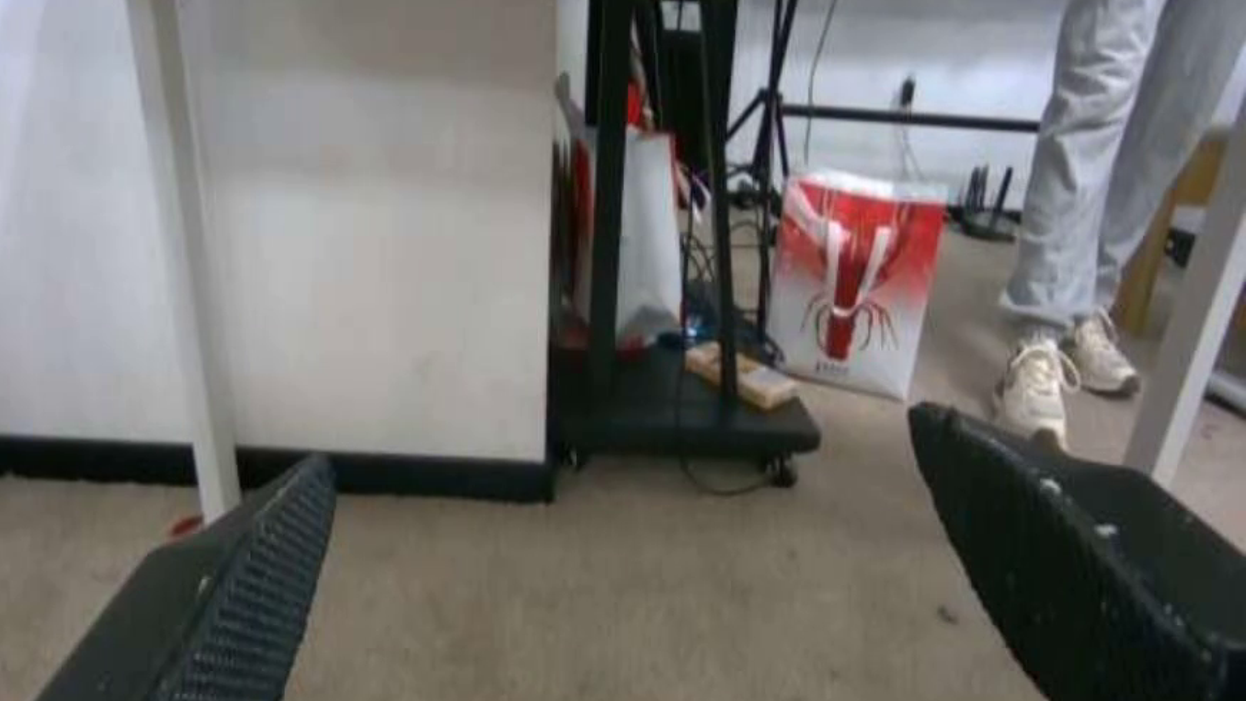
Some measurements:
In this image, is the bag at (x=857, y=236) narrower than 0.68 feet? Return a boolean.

false

